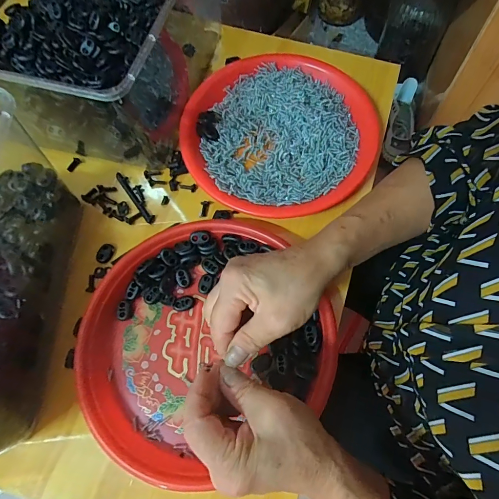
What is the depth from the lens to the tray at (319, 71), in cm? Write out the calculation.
Edge pixels: (179, 136), (380, 136)
True size parallel to the image plane ≈ 24.0 cm
Apparent size = 380 - 179 = 201 px
Focal length ≈ 340 px
Distance = focal length × true size / apparent size = 340 × 24.0 / 201 = 40.6 cm
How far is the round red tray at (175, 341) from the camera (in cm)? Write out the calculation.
Edge pixels: (209, 219), (208, 491)
True size parallel to the image plane ≈ 26.7 cm
Apparent size = √((209 - 208)² + (491 - 219)²) = 272 px
Distance = focal length × true size / apparent size = 340 × 26.7 / 272 = 33.4 cm
